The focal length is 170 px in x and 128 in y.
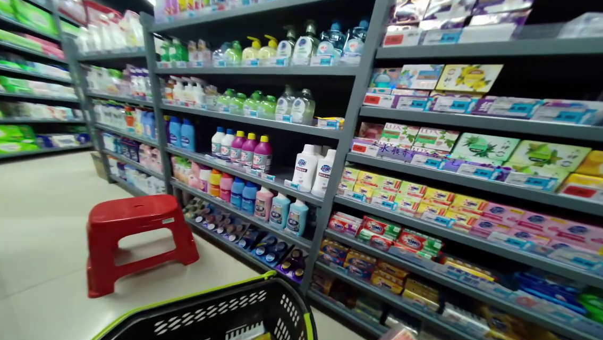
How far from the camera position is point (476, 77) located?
28.5 cm

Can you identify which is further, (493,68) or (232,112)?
(232,112)

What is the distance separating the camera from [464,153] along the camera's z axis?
0.330 m

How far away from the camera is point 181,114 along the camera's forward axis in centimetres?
125.6

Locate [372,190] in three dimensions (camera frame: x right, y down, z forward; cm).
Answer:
(22.8, 9.0, 49.7)

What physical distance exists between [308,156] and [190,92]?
2.581 feet

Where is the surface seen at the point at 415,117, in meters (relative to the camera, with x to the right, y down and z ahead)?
(0.289, -0.180, 0.378)

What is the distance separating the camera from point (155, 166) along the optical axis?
1.461 m

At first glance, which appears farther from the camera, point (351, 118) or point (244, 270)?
point (244, 270)

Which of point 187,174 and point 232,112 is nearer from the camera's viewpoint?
point 232,112

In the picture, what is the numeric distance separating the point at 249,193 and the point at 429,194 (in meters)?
0.773

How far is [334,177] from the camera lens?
53.9cm

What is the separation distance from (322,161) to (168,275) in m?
1.296

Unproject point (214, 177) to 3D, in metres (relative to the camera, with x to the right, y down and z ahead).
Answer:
(-0.463, 0.058, 1.048)

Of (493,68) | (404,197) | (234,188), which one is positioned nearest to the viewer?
(493,68)

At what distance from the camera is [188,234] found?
112.9cm

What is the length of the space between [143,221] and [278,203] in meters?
0.673

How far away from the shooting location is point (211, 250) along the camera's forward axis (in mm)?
1179

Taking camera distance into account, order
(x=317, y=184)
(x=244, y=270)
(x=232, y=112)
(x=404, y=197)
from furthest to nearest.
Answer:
(x=244, y=270)
(x=232, y=112)
(x=317, y=184)
(x=404, y=197)

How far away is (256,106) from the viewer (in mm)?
719

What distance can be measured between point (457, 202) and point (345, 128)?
0.411 metres

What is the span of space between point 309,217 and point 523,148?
0.818 meters

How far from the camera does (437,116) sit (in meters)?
0.351
